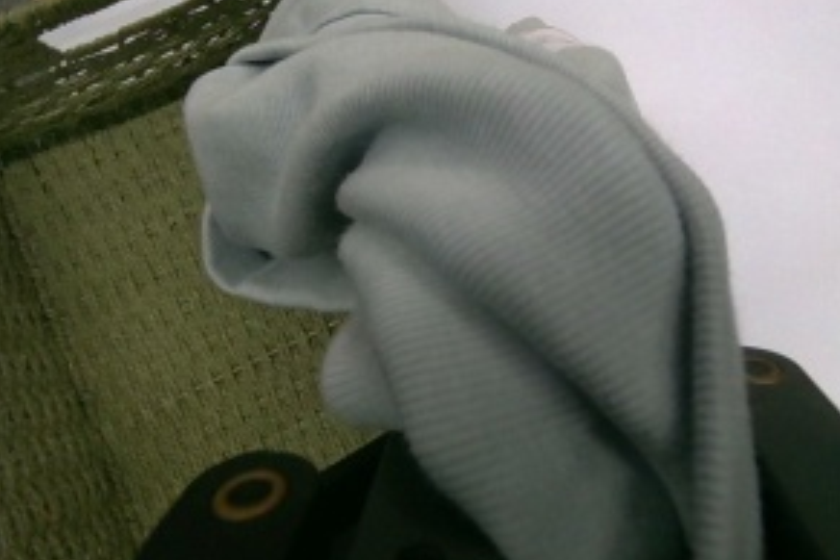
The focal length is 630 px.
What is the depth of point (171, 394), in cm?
37.0
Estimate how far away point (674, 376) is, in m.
0.065
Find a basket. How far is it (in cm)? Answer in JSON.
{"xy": [38, 267], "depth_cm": 37.4}
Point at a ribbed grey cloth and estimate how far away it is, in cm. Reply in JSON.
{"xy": [518, 267], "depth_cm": 6.3}
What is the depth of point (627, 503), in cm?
6.8
